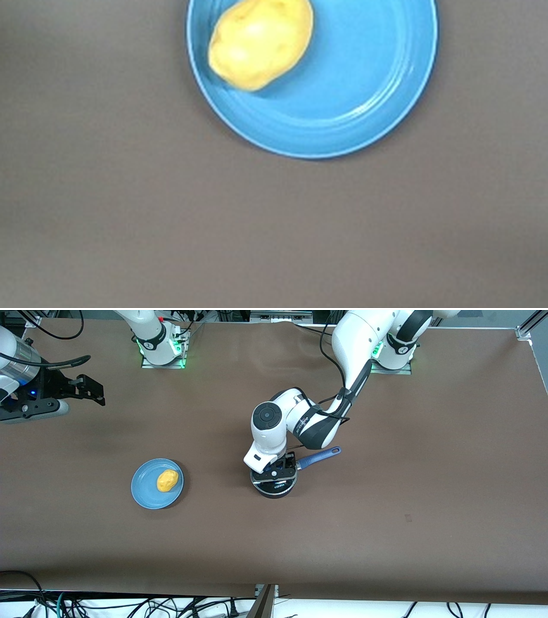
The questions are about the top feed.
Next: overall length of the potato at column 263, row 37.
9.0 cm
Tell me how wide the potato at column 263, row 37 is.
6.3 cm
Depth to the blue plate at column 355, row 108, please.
55.6 cm
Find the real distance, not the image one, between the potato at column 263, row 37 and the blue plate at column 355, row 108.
10.1 cm
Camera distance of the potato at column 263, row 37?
50.2 cm
